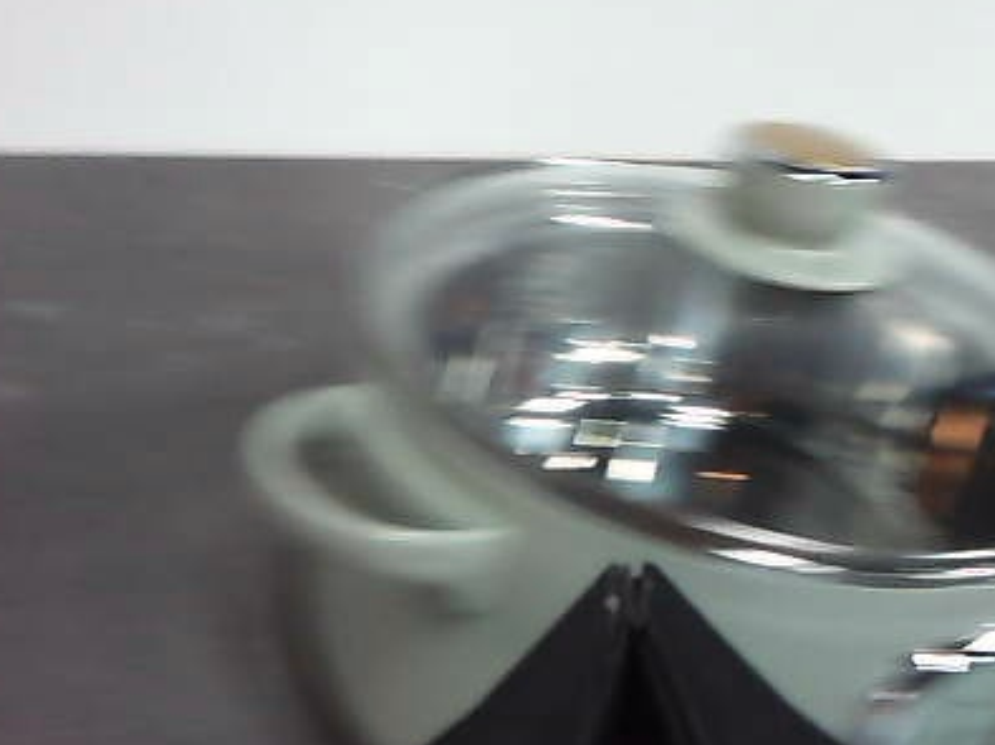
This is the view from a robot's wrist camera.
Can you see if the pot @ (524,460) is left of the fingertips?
Yep.
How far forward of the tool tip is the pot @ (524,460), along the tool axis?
0.122 m.
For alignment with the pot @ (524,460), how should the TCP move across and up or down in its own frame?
Left: 0.024 m; down: 0.039 m.
